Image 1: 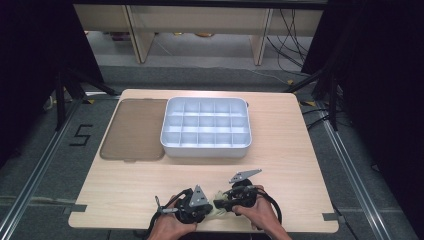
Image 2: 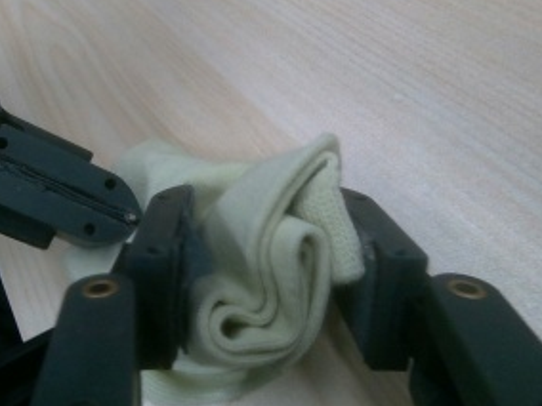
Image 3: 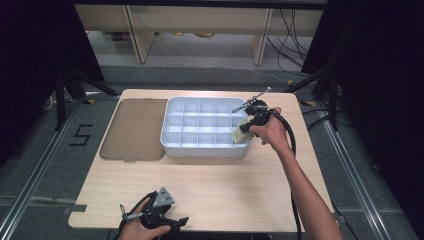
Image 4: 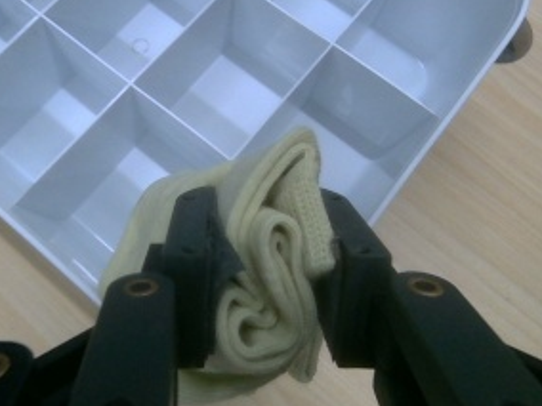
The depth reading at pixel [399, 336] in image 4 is 6.5 centimetres.
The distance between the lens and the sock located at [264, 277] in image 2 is 7.2 centimetres.
